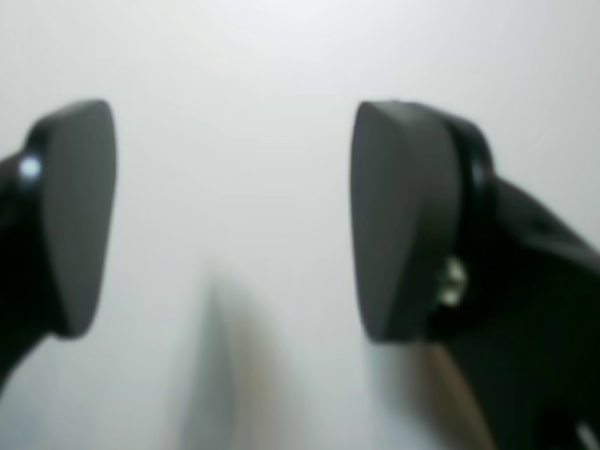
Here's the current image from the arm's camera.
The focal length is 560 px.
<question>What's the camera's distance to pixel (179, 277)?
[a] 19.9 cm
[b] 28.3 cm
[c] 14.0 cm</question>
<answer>a</answer>
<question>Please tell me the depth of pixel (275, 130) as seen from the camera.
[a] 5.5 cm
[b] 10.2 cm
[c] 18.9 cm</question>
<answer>c</answer>
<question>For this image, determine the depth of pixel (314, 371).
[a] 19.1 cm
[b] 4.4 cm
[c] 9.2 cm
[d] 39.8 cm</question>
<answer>a</answer>
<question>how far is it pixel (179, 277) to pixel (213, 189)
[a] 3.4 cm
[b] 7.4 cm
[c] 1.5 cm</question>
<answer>a</answer>
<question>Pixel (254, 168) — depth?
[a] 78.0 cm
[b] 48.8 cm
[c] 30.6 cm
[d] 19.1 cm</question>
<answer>d</answer>
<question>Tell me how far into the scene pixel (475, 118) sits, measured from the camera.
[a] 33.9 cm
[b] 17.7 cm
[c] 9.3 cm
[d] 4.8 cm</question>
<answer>b</answer>
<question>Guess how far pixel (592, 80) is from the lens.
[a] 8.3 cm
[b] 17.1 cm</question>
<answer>b</answer>
